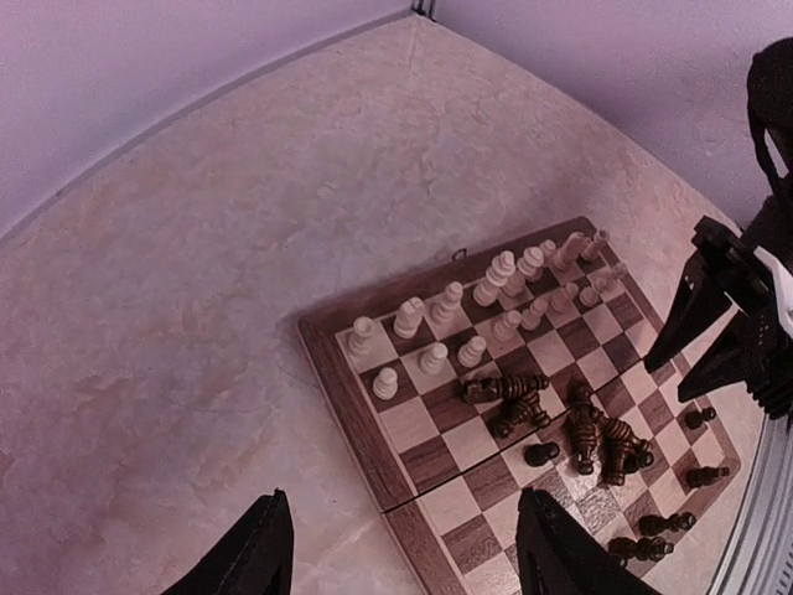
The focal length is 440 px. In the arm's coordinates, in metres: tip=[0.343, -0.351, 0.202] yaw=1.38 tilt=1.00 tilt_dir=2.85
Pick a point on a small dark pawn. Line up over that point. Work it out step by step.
Small dark pawn: pixel (706, 476)
Where the gripper would land: (358, 526)
Error right in the image: about 0.259 m
Error up in the image: about 0.006 m
Image right, in the arm's axes = (cos(yaw), sin(yaw)) = (cos(1.38), sin(1.38)) = (0.190, 0.982)
Image up, in the arm's axes = (-sin(yaw), cos(yaw)) = (-0.982, 0.190)
Move = error right * image right + error up * image up = 0.259 * (0.190, 0.982) + 0.006 * (-0.982, 0.190) = (0.043, 0.255) m
New position = tip + move = (0.343, -0.351) + (0.043, 0.255) = (0.386, -0.096) m
Distance to move = sqrt(0.043^2 + 0.255^2) = 0.259 m
Lined up before moving (within 0.02 m)? 0.259 >= 0.02, so no
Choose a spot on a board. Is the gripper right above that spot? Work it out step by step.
Board: pixel (444, 480)
Where the gripper would land: (358, 526)
Error right in the image: about 0.053 m
Error up in the image: about 0.028 m
Image right, in the arm's axes = (cos(yaw), sin(yaw)) = (cos(1.38), sin(1.38)) = (0.190, 0.982)
Image up, in the arm's axes = (-sin(yaw), cos(yaw)) = (-0.982, 0.190)
Move = error right * image right + error up * image up = 0.053 * (0.190, 0.982) + 0.028 * (-0.982, 0.190) = (-0.017, 0.057) m
New position = tip + move = (0.343, -0.351) + (-0.017, 0.057) = (0.326, -0.294) m
Distance to move = sqrt((-0.017)^2 + 0.057^2) = 0.059 m
Lined up (within 0.02 m)? 0.059 >= 0.02, so no
